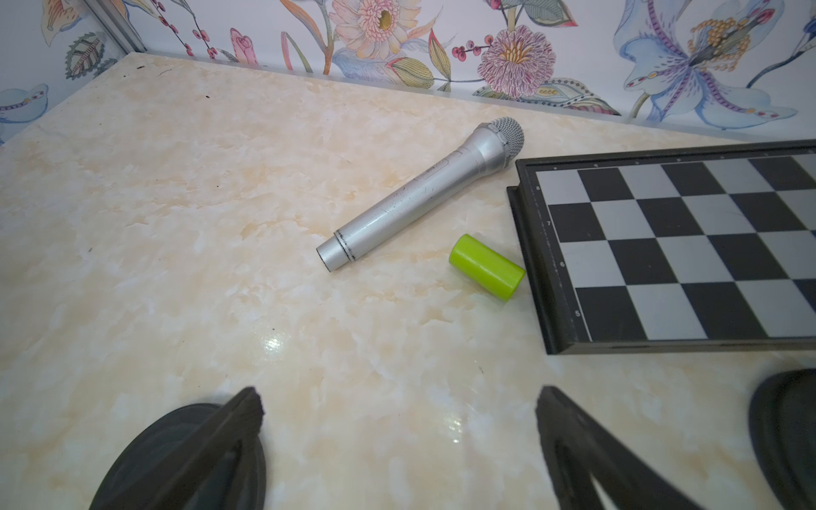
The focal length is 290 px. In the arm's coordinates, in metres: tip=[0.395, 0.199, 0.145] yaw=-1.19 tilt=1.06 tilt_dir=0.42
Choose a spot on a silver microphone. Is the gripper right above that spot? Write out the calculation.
Silver microphone: at (419, 194)
Where the gripper would land: (415, 431)
Gap right in the image ≈ 0.010 m
Gap up in the image ≈ 0.181 m
Image right, in the arm's axes = (cos(yaw), sin(yaw)) = (cos(-1.19), sin(-1.19)) = (0.372, -0.928)
Image up, in the arm's axes = (-sin(yaw), cos(yaw)) = (0.928, 0.372)
Move = gap right × image right + gap up × image up = 0.010 × (0.372, -0.928) + 0.181 × (0.928, 0.372) = (0.172, 0.058) m
New position = tip + move = (0.395, 0.199) + (0.172, 0.058) = (0.567, 0.257) m
Distance to move = √(0.172² + 0.058²) = 0.182 m
Lined up (within 0.02 m)? 0.182 ≥ 0.02, so no
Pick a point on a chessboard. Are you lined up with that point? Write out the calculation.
Chessboard: at (684, 247)
Where the gripper would land: (415, 431)
Gap right in the image ≈ 0.218 m
Gap up in the image ≈ 0.115 m
Image right, in the arm's axes = (cos(yaw), sin(yaw)) = (cos(-1.19), sin(-1.19)) = (0.372, -0.928)
Image up, in the arm's axes = (-sin(yaw), cos(yaw)) = (0.928, 0.372)
Move = gap right × image right + gap up × image up = 0.218 × (0.372, -0.928) + 0.115 × (0.928, 0.372) = (0.188, -0.160) m
New position = tip + move = (0.395, 0.199) + (0.188, -0.160) = (0.583, 0.039) m
Distance to move = √(0.188² + (-0.160)²) = 0.247 m
Lined up (within 0.02 m)? 0.247 ≥ 0.02, so no
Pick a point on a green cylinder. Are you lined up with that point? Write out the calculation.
Green cylinder: at (485, 266)
Where the gripper would land: (415, 431)
Gap right in the image ≈ 0.064 m
Gap up in the image ≈ 0.110 m
Image right, in the arm's axes = (cos(yaw), sin(yaw)) = (cos(-1.19), sin(-1.19)) = (0.372, -0.928)
Image up, in the arm's axes = (-sin(yaw), cos(yaw)) = (0.928, 0.372)
Move = gap right × image right + gap up × image up = 0.064 × (0.372, -0.928) + 0.110 × (0.928, 0.372) = (0.126, -0.018) m
New position = tip + move = (0.395, 0.199) + (0.126, -0.018) = (0.521, 0.181) m
Distance to move = √(0.126² + (-0.018)²) = 0.127 m
Lined up (within 0.02 m)? 0.127 ≥ 0.02, so no
